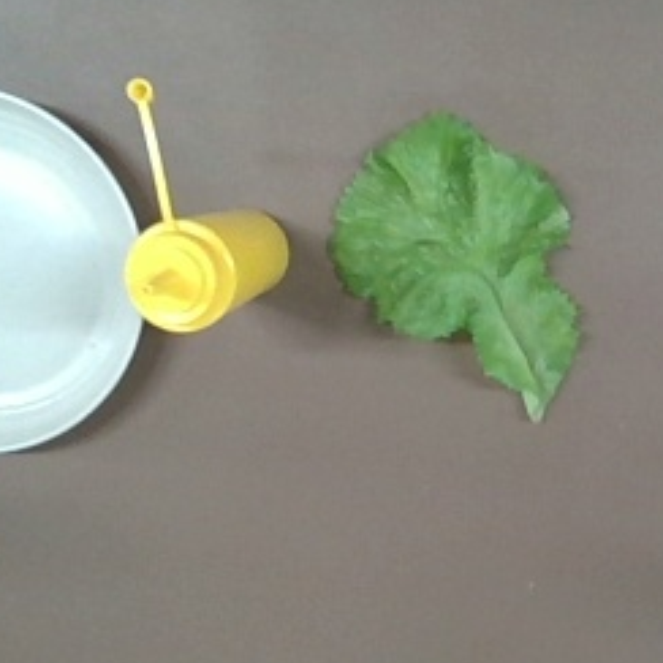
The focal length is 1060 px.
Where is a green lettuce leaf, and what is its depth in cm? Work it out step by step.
Position in the image: (449, 224)
Edges: (355, 176), (578, 321)
Size in the image = sqrt((578 - 355)^2 + (321 - 176)^2) = 266 px
True size ≈ 14.4 cm
Depth = focal length * true size / size in the image = 1060 * 14.4 / 266 = 57.4 cm
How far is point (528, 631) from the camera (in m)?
0.613
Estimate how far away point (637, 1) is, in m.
0.553
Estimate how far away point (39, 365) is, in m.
0.588
